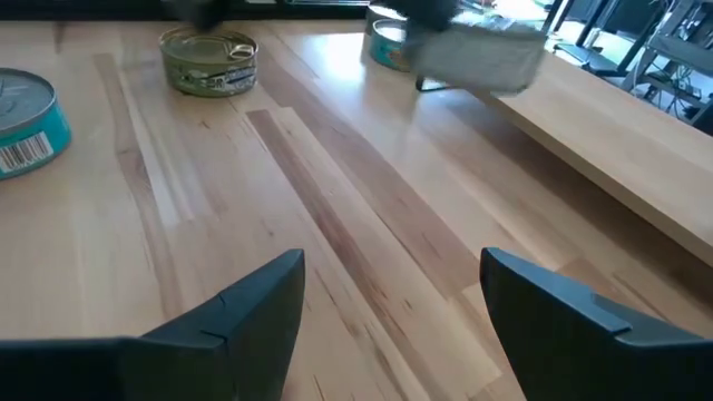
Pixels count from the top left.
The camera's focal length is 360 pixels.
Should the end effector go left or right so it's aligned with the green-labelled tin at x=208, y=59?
Left, that's it.

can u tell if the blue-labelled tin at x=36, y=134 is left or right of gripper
From what I can see, left.

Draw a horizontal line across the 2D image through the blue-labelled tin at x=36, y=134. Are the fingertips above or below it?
The fingertips appear below the blue-labelled tin at x=36, y=134 in the 2D image.

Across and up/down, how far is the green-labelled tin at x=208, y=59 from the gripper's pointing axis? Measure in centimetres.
The gripper should go 14.9 centimetres left and 6.1 centimetres up.

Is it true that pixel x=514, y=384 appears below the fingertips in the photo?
Yes.

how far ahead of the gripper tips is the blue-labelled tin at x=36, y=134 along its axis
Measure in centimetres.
The blue-labelled tin at x=36, y=134 is 12.7 centimetres ahead.

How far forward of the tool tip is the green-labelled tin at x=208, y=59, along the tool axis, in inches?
The green-labelled tin at x=208, y=59 is 9.8 inches ahead.

